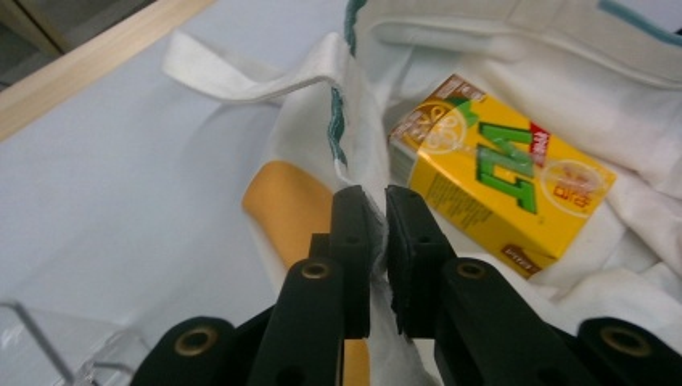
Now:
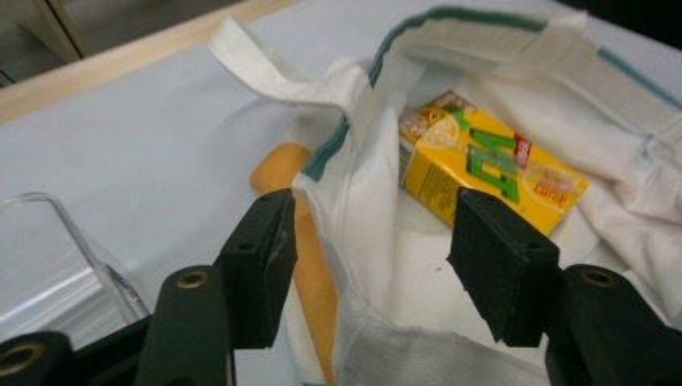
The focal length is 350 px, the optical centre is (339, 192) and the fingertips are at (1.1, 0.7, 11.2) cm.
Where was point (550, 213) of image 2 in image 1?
[573, 220]
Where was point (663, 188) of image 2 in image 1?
out of view
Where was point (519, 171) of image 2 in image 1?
[537, 171]
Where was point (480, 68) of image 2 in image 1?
[472, 46]
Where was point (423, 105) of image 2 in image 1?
[423, 99]
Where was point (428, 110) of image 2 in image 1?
[429, 104]
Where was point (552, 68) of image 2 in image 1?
[551, 32]
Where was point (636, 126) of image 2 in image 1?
[667, 87]
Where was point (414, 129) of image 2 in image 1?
[414, 132]
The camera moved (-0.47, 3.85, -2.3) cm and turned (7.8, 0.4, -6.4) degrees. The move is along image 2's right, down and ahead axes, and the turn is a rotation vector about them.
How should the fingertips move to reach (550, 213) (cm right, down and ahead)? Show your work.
Match in image 1: (573, 220)
Lens distortion: small
Corrected for the turn = (573, 220) rotated by (-7.8, -0.4, 6.4) degrees = (568, 295)
Disparity in y = 295 - 213 = 82 px
Pixels from centre = 295 - 192 = 103 px
Depth = (focal length * move down - pixels from centre * move ahead) / disparity = (350 * 3.85 - 103 * (-2.3)) / 82 = (1347.5 - (-236.9)) / 82 = 1584.4 / 82 = 19.3 cm
Right of the camera = (x - centre x) * depth / focal length = (550 - 339) * 19.3 / 350 = 11.6 cm
Down from the camera = (y - centre y) * depth / focal length = (213 - 192) * 19.3 / 350 = 1.2 cm
Offset = (right, down, depth) - fingertips = (11.6, 1.2, 19.3) - (1.1, 0.7, 11.2) = (10.5, 0.5, 8.1) cm
Would closing now pinch that exact spot? no
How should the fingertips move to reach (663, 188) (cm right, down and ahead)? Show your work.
Match in image 1: out of view, so can't triangulate
Estimated depth ~ 23.0 cm
Right of the camera ~ 21.6 cm
Down from the camera ~ -0.2 cm
Offset = (right, down, depth) - fingertips = (21.6, -0.2, 23.0) - (1.1, 0.7, 11.2) = (20.5, -0.9, 11.8) cm
Would closing now pinch that exact spot? no
